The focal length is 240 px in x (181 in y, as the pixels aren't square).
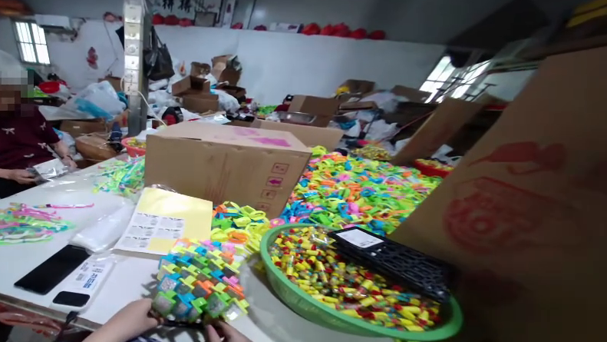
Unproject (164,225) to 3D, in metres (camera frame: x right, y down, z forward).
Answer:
(-0.371, 0.196, 0.595)

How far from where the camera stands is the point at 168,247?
51.8 cm

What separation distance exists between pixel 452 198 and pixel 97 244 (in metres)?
0.869

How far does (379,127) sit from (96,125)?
3921 mm

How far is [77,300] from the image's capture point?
0.278 meters

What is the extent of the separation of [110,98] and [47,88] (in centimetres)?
229.8

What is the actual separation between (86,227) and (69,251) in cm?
10.6

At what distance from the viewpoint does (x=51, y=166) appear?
68.5cm

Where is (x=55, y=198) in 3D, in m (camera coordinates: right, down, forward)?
(-0.794, 0.094, 0.559)

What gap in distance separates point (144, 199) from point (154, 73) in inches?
44.45

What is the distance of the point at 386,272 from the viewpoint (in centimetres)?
54.6

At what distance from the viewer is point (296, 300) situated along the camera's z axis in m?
0.454

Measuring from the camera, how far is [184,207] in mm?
682

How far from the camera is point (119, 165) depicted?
0.927 meters

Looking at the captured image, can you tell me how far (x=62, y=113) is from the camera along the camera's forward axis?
168.0cm

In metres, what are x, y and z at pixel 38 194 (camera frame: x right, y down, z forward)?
(-0.879, 0.074, 0.554)

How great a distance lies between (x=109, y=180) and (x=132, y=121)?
73.2 centimetres

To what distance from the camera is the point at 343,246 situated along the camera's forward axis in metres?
0.576

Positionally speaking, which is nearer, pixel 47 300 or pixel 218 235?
pixel 47 300
